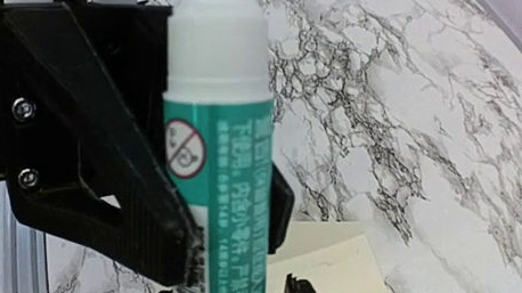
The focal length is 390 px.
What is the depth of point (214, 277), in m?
0.07
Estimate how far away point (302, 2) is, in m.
0.58
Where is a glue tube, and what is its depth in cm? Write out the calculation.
Location: (219, 98)
Edges: (174, 183), (269, 183)
Size in the image = 269 − 174 = 95 px
Actual size ≈ 1.6 cm
Distance from the camera = focal length × actual size ÷ size in the image = 390 × 1.6 ÷ 95 = 6.6 cm
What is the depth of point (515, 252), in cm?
32.4
